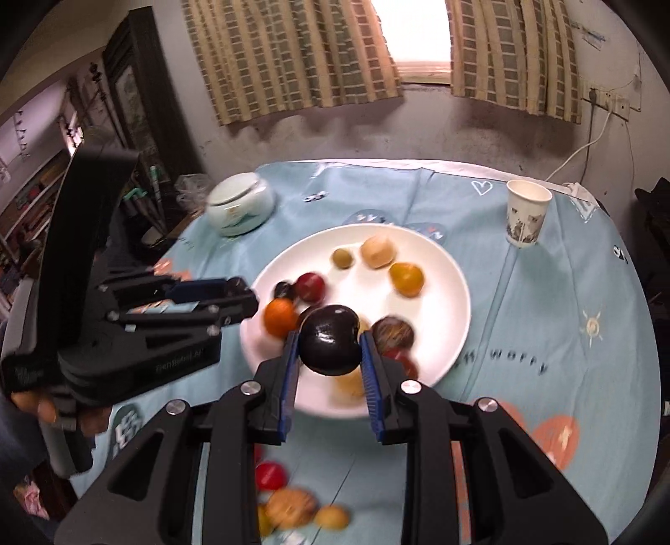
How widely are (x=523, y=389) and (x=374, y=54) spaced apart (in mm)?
951

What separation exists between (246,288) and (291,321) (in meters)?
0.080

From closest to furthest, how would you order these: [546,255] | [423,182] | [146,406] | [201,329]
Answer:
[201,329], [146,406], [546,255], [423,182]

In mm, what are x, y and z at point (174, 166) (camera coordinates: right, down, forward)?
(-965, -657, 1264)

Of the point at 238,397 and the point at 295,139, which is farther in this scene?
the point at 295,139

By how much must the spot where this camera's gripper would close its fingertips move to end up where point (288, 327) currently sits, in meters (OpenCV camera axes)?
(-0.047, 0.019, 0.134)

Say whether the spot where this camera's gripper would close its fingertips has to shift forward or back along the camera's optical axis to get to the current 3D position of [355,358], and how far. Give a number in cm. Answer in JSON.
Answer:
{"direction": "back", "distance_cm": 2.3}

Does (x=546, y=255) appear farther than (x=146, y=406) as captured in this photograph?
Yes

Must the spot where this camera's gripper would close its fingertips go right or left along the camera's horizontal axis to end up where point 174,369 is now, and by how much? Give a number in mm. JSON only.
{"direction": "left", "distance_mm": 67}

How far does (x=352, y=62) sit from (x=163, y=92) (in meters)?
1.151

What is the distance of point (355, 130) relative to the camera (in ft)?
3.104

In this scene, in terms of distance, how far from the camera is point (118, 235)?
1.504 meters

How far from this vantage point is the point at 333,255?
33.8 cm

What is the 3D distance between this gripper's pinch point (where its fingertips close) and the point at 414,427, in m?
0.073

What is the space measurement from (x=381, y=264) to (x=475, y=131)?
2.656 ft

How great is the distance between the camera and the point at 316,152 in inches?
43.25

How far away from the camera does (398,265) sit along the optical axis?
285 mm

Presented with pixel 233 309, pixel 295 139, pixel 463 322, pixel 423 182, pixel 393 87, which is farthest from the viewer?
pixel 295 139

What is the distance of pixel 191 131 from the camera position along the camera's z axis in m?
1.249

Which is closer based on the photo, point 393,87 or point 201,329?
point 201,329

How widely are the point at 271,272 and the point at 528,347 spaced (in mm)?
328

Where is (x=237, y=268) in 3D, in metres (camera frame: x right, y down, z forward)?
(-0.151, -0.009, 0.394)

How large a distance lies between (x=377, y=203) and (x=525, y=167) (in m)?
0.787

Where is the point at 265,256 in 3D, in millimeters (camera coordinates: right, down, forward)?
(-106, -28, 402)

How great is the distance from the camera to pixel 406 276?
27.3 cm

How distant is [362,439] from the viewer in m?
0.198

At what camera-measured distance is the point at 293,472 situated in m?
0.185
